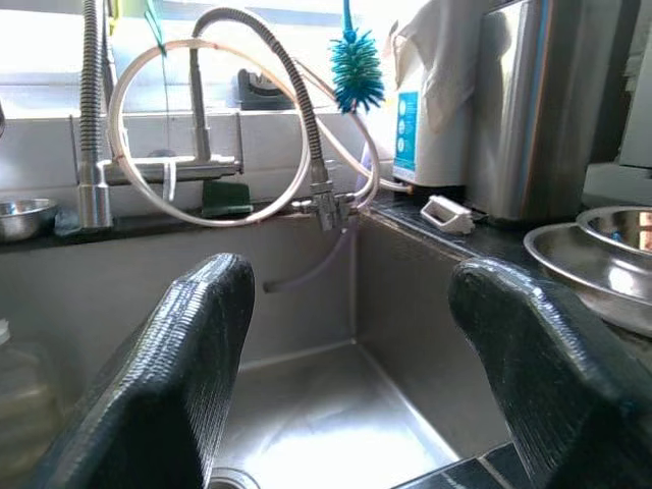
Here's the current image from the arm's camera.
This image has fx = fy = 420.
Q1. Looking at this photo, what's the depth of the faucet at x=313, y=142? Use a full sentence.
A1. By my estimate, the faucet at x=313, y=142 is 43.1 centimetres from the camera.

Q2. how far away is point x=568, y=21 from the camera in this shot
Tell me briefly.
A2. The z-distance from the camera to point x=568, y=21 is 39.7 centimetres.

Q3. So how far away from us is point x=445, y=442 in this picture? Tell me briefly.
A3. Along the camera's viewing axis, point x=445, y=442 is 45.5 centimetres out.

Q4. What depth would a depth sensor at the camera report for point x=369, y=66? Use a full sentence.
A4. Relative to the camera, point x=369, y=66 sits at a depth of 44.2 centimetres.

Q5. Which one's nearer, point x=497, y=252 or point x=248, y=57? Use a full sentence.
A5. Of point x=497, y=252 and point x=248, y=57, the camera is closer to point x=497, y=252.

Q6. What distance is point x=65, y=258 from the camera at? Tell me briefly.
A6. The image puts point x=65, y=258 at a depth of 47.0 centimetres.

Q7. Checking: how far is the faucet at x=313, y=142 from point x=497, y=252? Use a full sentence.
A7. Measured point to point, the faucet at x=313, y=142 and point x=497, y=252 are 21.6 centimetres apart.

